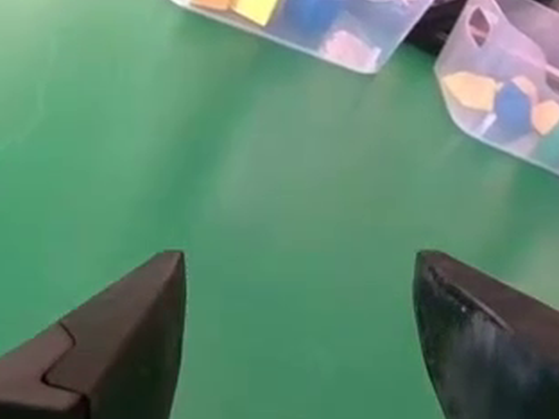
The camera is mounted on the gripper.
Prompt: what depth is the point at x=310, y=18 at
Tell me briefly.
Response: Estimated at 40.0 centimetres.

Prompt: I'm checking: the point at x=253, y=226 further than 10 centimetres from the camera?
Response: yes

Prompt: Depth-wise, which is further back, the point at x=230, y=298 or the point at x=549, y=131? Answer in a sentence.
Response: The more distant is the point at x=549, y=131.

Prompt: Between the point at x=258, y=154 and the point at x=90, y=247, which is at greater depth? Answer in a sentence.
Response: The point at x=258, y=154 lies farther out.

